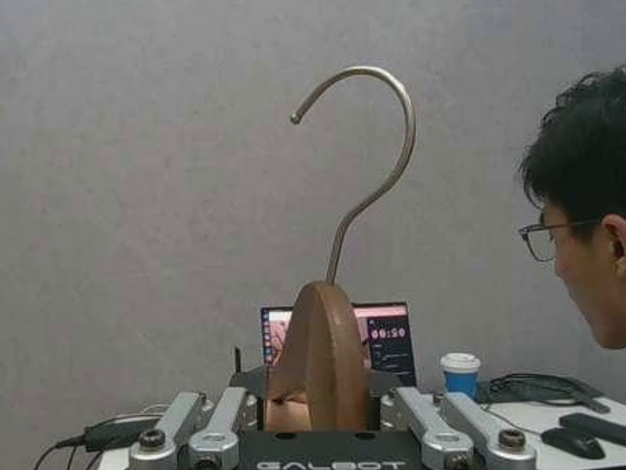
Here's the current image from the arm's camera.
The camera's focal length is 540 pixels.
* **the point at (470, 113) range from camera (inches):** 57.0
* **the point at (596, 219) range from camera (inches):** 19.7
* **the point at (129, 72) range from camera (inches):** 48.8
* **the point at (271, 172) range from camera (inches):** 51.8
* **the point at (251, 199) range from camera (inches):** 51.3
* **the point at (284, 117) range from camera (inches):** 51.1
